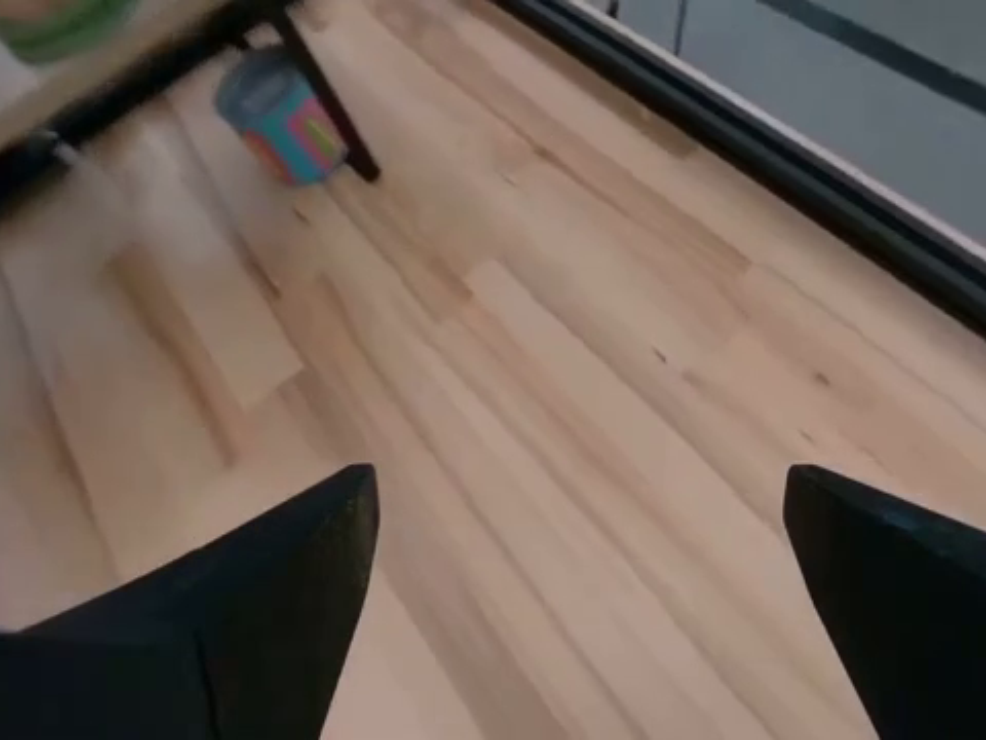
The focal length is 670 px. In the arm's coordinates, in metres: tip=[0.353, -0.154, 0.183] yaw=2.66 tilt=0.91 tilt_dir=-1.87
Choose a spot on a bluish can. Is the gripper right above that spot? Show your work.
Bluish can: at (268, 103)
Spot straight below the gripper: (660, 651)
Error right in the picture: about -0.195 m
Error up in the picture: about 0.296 m
Picture right, in the arm's axes = (cos(yaw), sin(yaw)) = (cos(2.66), sin(2.66)) = (-0.886, 0.463)
Picture up, in the arm's axes = (-sin(yaw), cos(yaw)) = (-0.463, -0.886)
Move = error right * picture right + error up * picture up = -0.195 * (-0.886, 0.463) + 0.296 * (-0.463, -0.886) = (0.036, -0.353) m
New position = tip + move = (0.353, -0.154) + (0.036, -0.353) = (0.389, -0.507) m
Length of the move = sqrt(0.036^2 + (-0.353)^2) = 0.355 m
Lined up (within 0.02 m)? 0.355 >= 0.02, so no
